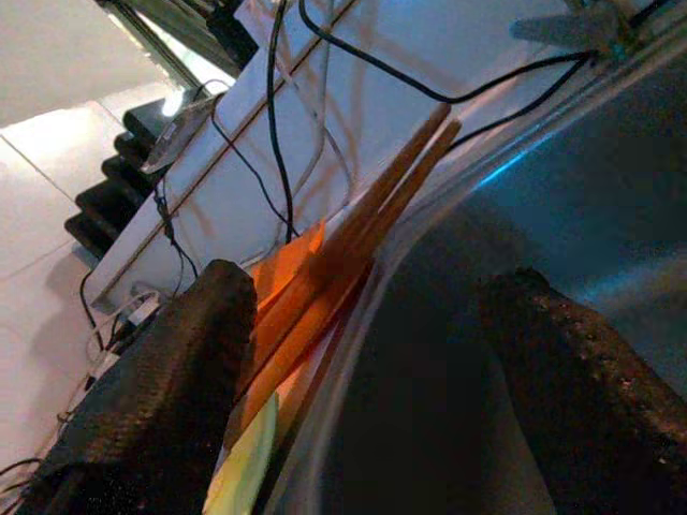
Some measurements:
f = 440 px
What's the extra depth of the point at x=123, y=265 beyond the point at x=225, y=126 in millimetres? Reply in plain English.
About 243 millimetres.
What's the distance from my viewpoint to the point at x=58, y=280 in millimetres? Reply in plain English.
Around 830 millimetres.
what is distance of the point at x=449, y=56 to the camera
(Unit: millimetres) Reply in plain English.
Approximately 401 millimetres.
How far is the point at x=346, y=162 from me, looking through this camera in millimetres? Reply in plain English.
Looks like 495 millimetres.
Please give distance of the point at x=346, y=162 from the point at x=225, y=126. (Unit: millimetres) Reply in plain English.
They're about 158 millimetres apart.
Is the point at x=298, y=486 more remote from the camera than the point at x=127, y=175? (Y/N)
N
